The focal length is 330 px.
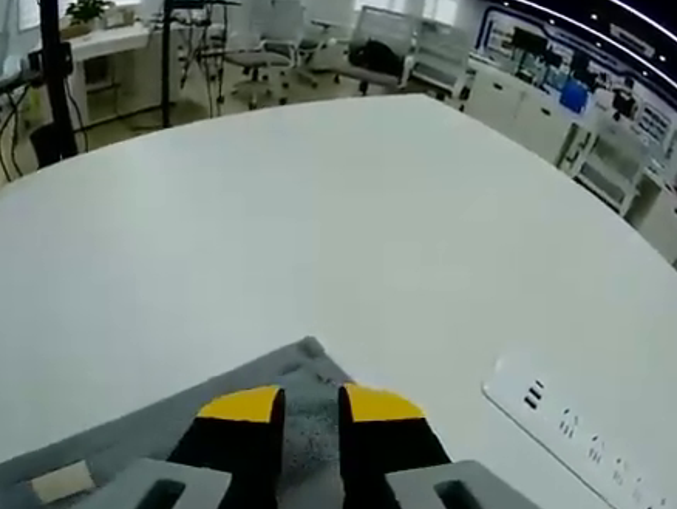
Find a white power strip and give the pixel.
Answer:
(563, 438)

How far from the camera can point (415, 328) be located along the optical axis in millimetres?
225

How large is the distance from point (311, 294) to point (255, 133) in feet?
0.88

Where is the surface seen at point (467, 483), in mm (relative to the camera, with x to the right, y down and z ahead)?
(31, 51, 56)

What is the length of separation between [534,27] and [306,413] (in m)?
7.13

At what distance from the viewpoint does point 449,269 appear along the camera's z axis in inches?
10.97

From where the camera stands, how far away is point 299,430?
0.15 m

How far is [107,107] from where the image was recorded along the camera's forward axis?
208.9cm

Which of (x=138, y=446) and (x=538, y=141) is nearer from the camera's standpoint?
(x=138, y=446)

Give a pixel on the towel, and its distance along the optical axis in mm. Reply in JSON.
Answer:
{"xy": [99, 460], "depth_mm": 112}

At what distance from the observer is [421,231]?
31.1 centimetres

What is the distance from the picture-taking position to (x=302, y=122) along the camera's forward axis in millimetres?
452

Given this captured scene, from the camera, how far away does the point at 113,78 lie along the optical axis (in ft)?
7.19

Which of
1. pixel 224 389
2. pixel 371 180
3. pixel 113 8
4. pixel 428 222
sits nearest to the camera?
pixel 224 389

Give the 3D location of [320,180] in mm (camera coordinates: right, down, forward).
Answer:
(-18, -79, 342)

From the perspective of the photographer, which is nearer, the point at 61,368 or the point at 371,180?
the point at 61,368

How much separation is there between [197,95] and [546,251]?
114.85 inches

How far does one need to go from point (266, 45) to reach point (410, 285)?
2.88m

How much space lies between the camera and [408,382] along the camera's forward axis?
0.632 ft
